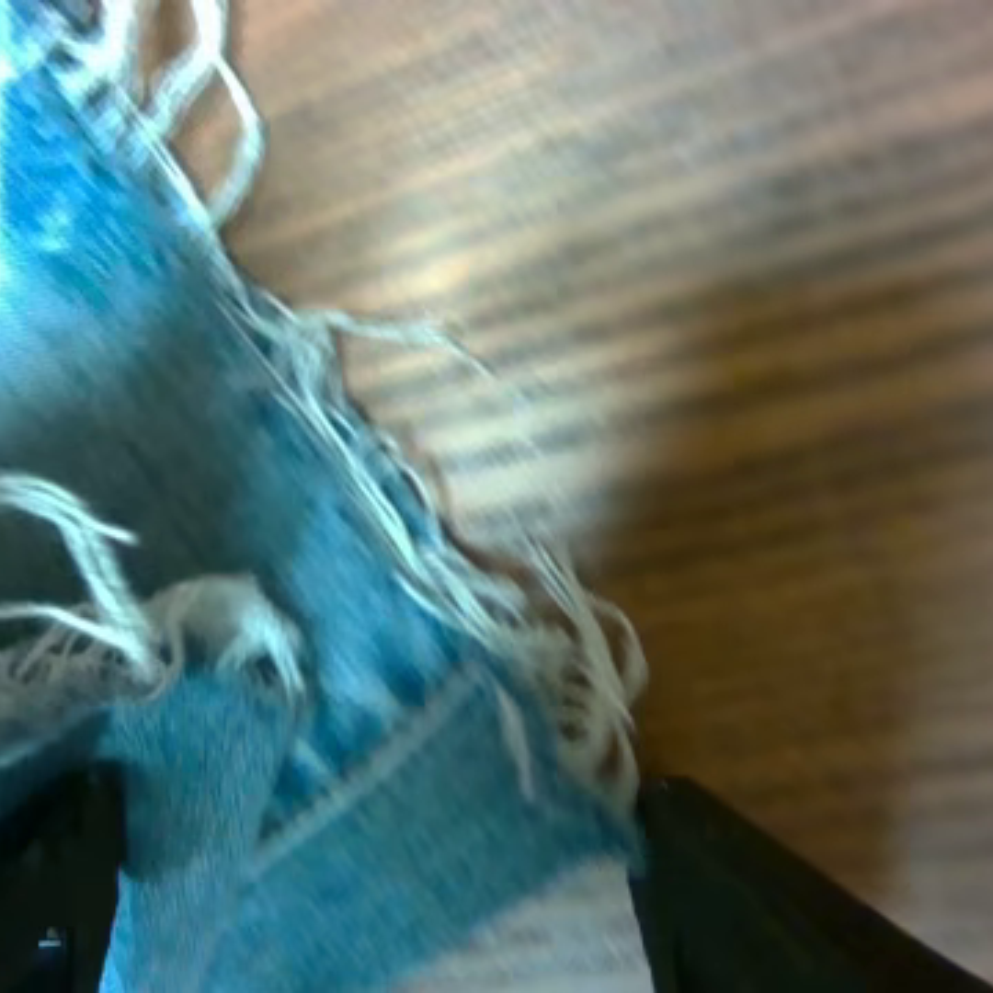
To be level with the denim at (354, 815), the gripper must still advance 0.3 in.
